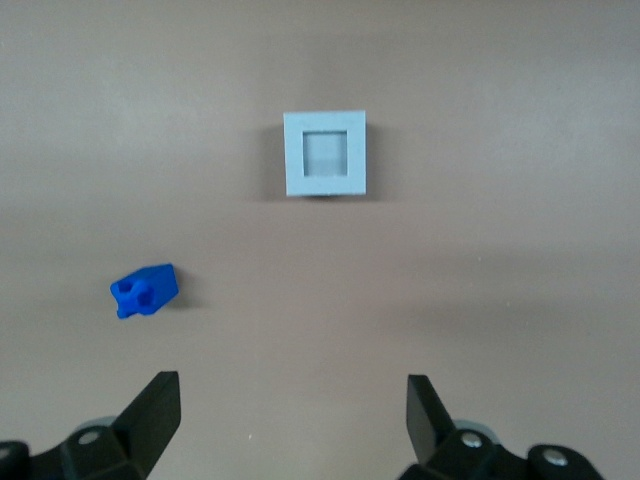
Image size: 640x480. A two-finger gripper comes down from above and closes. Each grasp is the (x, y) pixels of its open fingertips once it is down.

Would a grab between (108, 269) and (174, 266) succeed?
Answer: No

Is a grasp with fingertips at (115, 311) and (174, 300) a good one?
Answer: Yes

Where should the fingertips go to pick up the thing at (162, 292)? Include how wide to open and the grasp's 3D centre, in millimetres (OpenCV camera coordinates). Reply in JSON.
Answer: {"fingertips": [[127, 269], [154, 317]], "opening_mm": 69, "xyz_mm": [-232, 67, 484]}

